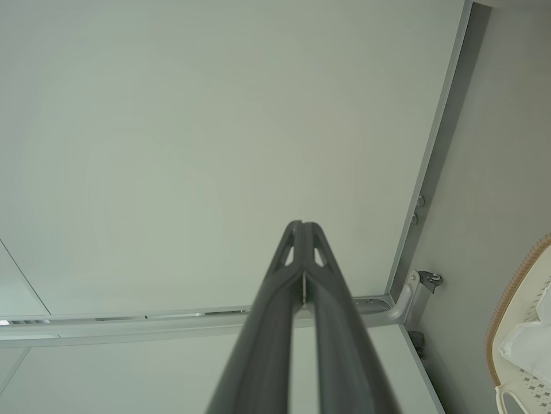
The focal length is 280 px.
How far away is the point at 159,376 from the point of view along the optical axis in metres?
0.756

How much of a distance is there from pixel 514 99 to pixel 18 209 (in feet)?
3.836

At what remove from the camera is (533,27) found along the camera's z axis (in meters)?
0.464

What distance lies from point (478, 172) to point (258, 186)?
1.746ft

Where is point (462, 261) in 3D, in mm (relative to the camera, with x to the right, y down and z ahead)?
(477, 141, 686)

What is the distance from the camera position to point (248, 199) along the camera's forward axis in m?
0.765

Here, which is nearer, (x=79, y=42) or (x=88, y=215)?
(x=79, y=42)

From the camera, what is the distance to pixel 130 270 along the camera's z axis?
87.0cm

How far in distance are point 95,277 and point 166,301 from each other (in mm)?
222

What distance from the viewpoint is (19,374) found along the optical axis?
2.471 feet

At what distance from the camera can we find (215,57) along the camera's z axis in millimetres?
589

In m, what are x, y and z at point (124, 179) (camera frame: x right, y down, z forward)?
(-0.370, -0.068, 0.711)

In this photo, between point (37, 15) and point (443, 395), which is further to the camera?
point (443, 395)

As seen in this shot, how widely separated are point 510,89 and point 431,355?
0.759 m

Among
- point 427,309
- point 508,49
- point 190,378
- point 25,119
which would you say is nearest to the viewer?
point 508,49

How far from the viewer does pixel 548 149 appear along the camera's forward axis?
45.0 cm

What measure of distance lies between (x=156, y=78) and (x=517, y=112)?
2.414 feet

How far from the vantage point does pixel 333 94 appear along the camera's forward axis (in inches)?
24.81

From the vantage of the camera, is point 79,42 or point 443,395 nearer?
point 79,42

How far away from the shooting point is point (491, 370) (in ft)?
1.352

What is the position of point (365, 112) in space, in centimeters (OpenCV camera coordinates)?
(21.3, -22.2, 65.3)

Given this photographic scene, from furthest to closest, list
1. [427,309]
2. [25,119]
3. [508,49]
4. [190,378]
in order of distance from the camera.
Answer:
[427,309] > [190,378] > [25,119] > [508,49]

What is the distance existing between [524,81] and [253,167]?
0.591 meters
